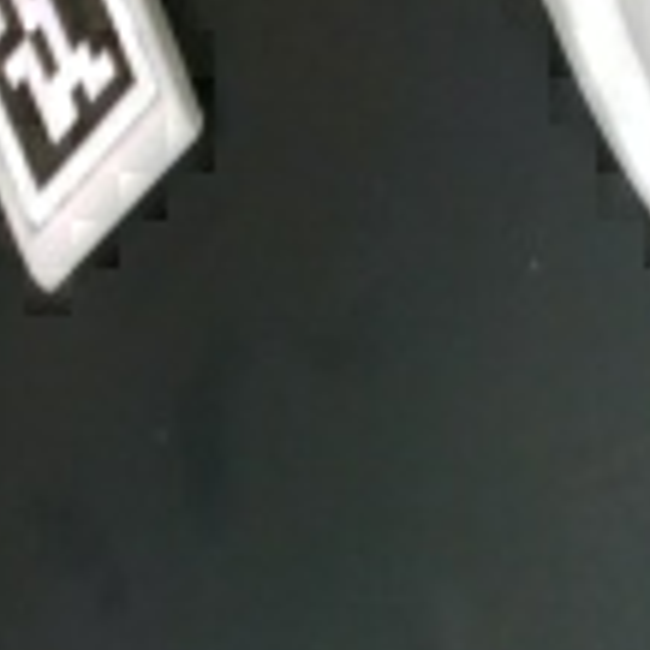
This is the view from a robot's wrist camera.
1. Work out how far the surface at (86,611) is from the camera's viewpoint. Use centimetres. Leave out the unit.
18.2
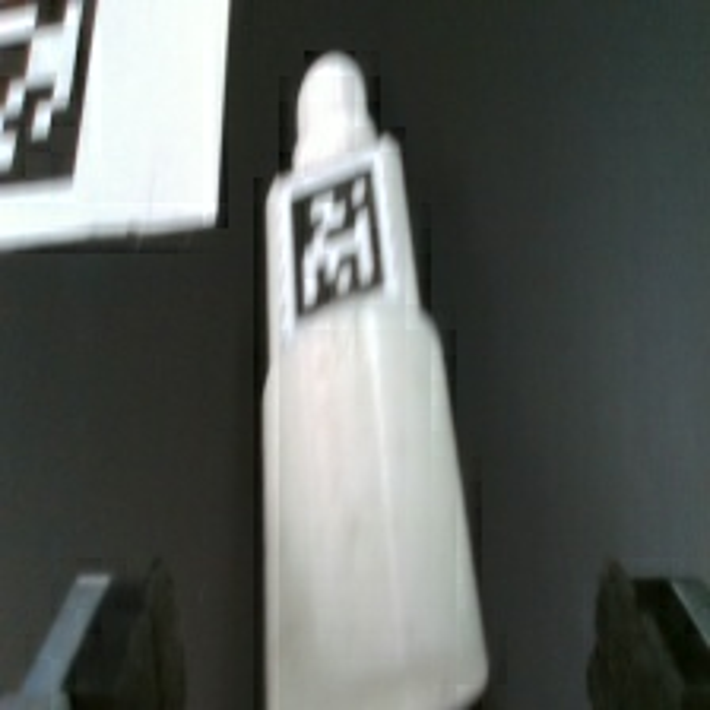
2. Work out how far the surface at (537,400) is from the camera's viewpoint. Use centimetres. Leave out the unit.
13.6
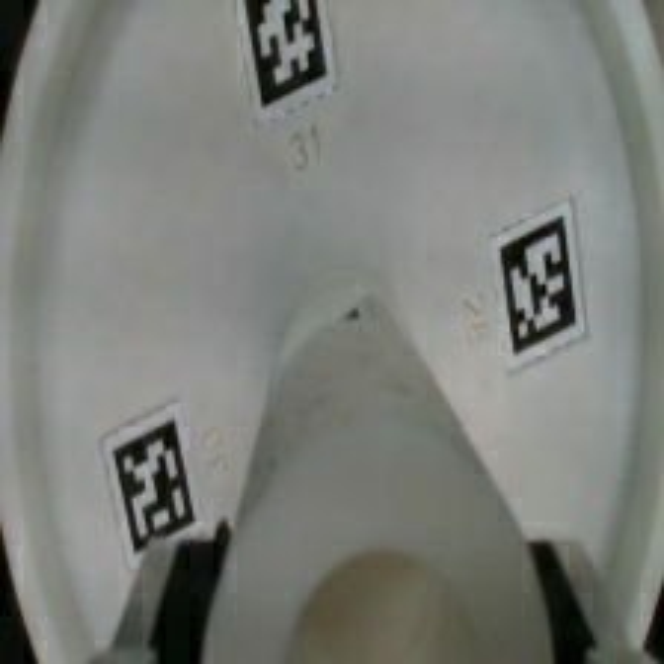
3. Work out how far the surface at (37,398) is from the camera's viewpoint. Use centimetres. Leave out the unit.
14.2
